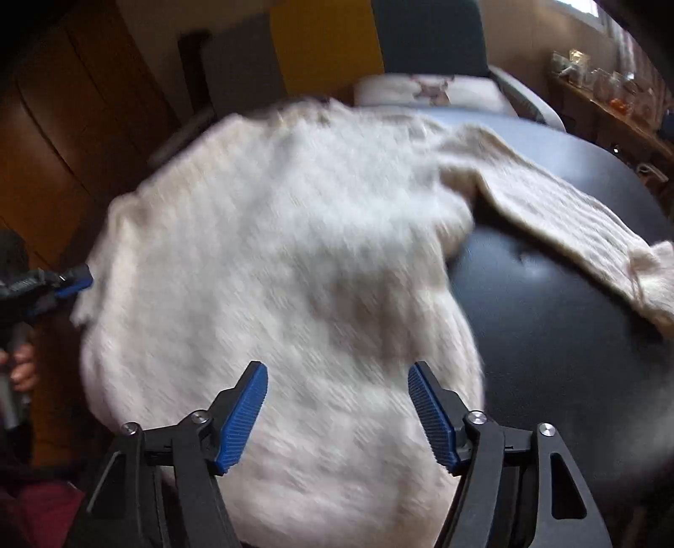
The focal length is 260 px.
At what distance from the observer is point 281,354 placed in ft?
0.558

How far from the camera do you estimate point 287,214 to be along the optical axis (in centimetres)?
23.5

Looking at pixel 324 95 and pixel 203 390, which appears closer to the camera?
pixel 203 390

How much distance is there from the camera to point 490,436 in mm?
61

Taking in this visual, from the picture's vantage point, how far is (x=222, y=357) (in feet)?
0.575

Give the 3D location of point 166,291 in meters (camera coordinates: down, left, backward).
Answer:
(-0.001, 0.176, -0.225)

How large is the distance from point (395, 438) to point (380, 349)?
0.056 metres

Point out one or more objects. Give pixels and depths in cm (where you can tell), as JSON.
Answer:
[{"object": "dark round table", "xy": [569, 337]}, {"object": "cream knitted sweater", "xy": [274, 253], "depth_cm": 21.5}, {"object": "pale pillow", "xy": [426, 91], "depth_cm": 53.8}]

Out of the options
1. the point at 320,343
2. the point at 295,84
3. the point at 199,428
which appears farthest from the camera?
the point at 295,84

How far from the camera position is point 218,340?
0.183m

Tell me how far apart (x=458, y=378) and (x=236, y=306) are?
0.168 m

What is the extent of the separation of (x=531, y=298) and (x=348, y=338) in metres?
0.154

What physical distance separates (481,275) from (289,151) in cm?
27.0

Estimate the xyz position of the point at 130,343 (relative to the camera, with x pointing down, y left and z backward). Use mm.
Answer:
(51, 213, -200)

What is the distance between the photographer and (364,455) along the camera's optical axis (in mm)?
132

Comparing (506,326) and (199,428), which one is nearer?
(199,428)

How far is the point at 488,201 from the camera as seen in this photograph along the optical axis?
22.1 cm

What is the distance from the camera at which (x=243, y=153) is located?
13.05 inches
